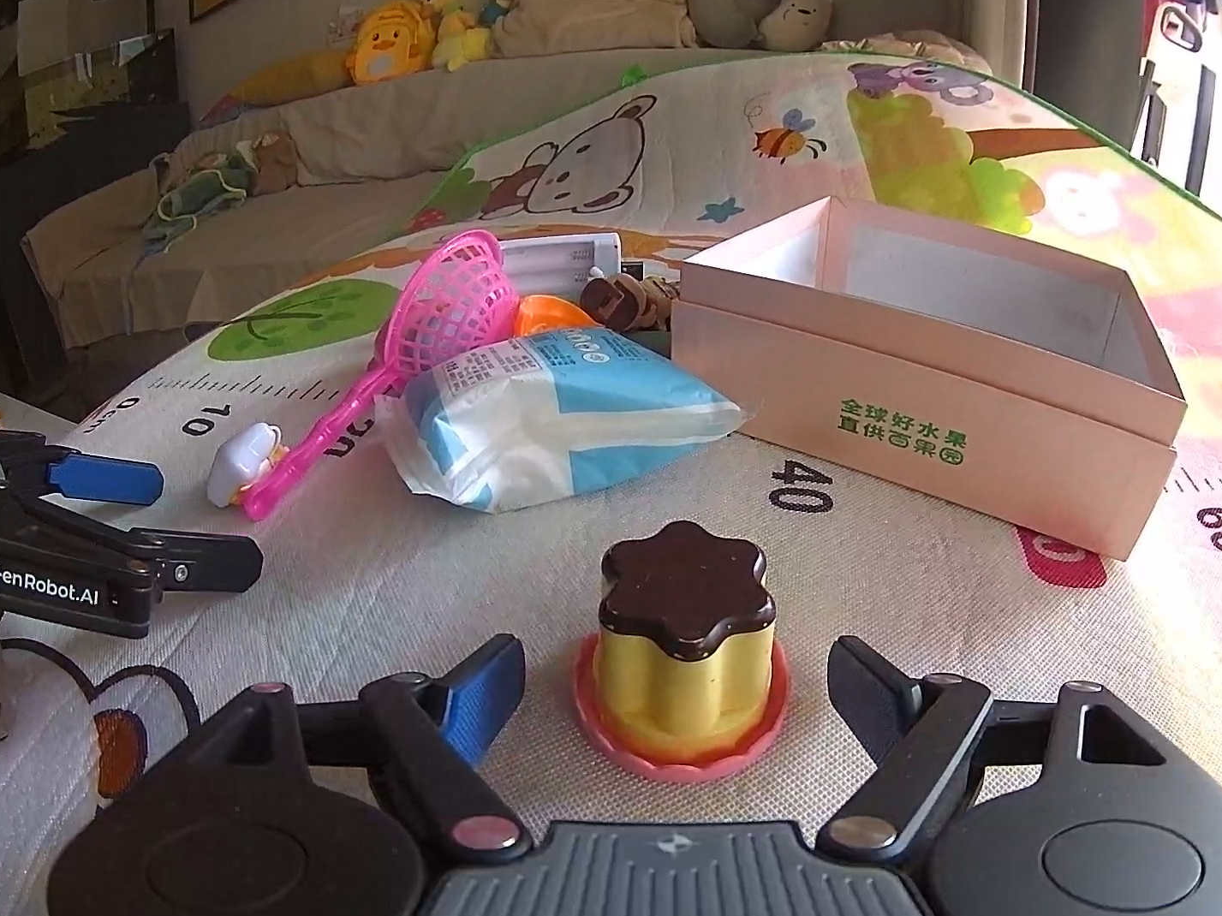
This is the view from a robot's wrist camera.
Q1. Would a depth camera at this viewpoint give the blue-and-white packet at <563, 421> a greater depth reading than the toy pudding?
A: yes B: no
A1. A

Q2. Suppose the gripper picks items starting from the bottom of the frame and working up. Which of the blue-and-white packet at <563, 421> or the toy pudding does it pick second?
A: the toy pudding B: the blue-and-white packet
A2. B

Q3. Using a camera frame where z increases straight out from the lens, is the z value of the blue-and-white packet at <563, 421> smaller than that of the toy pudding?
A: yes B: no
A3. B

